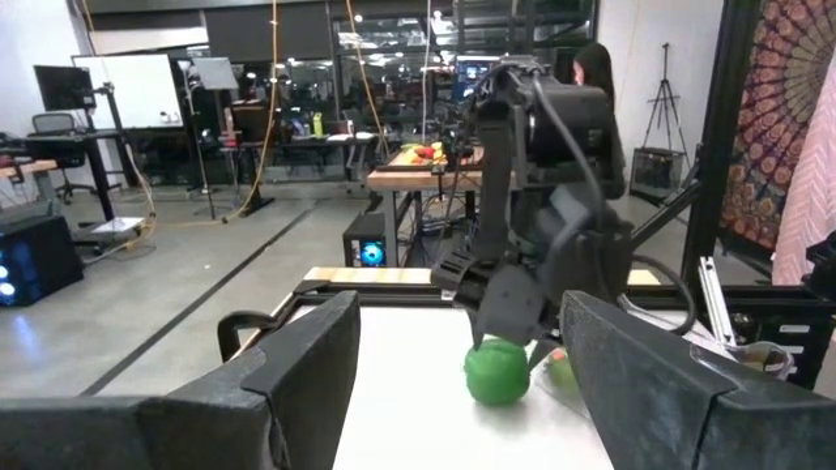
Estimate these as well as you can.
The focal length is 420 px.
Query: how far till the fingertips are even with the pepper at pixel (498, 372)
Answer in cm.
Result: Roughly 33.2 centimetres
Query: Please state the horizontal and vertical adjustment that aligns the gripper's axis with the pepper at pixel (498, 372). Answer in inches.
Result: 3.2 inches to the right, 10.8 inches down
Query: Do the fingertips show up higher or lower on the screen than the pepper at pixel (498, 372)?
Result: Higher
